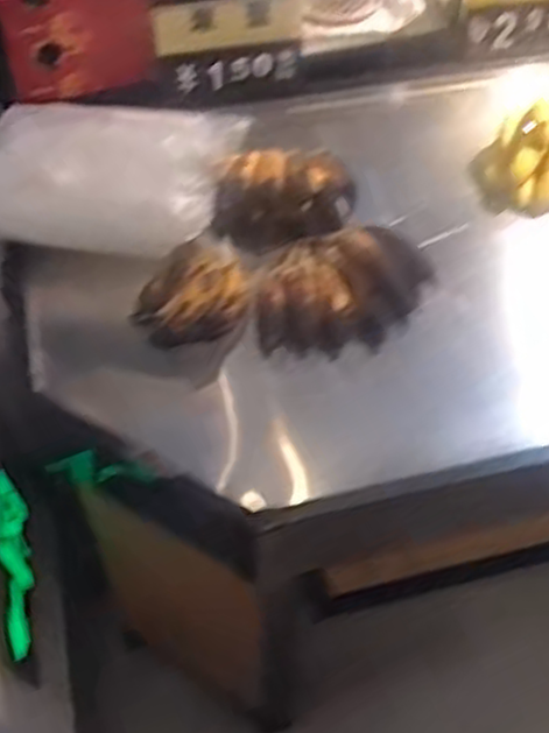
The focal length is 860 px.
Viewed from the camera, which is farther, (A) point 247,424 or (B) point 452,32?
(B) point 452,32

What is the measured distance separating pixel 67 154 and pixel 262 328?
306 mm

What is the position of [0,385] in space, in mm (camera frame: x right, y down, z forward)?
(-382, 25, 1213)

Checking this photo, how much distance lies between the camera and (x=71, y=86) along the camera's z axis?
46.20 inches

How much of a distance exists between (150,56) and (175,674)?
35.72 inches

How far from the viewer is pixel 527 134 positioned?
110.7 cm

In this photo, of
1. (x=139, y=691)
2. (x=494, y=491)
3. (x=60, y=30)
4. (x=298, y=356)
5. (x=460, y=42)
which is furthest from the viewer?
(x=139, y=691)

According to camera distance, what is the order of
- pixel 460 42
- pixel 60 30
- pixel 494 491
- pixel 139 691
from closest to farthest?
pixel 494 491, pixel 60 30, pixel 460 42, pixel 139 691

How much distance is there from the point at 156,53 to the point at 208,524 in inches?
25.46

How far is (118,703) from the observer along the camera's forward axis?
1.347 m

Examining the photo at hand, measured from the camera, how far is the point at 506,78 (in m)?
1.283

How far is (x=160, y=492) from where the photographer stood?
0.884 meters

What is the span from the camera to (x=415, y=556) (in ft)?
3.343

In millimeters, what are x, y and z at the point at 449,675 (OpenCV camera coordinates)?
(296, 521, 1472)

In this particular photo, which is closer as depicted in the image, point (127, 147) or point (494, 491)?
point (494, 491)

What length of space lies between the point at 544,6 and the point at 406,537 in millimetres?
798

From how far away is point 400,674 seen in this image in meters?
1.489

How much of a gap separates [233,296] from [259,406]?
131mm

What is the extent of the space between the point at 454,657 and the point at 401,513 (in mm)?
716

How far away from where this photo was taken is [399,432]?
0.931 meters

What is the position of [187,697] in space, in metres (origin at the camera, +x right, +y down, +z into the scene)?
(-0.132, 0.500, 1.333)

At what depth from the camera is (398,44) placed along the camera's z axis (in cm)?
124.5

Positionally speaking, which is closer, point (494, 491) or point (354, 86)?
point (494, 491)
